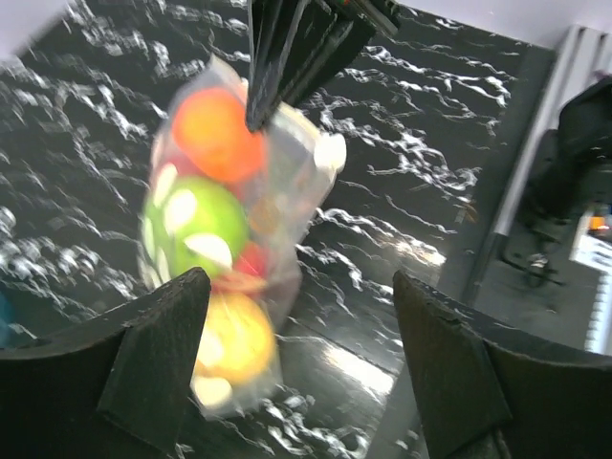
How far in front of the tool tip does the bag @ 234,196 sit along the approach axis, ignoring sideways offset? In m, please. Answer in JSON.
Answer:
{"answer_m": 0.089}
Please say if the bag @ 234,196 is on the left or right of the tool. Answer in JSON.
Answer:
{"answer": "left"}
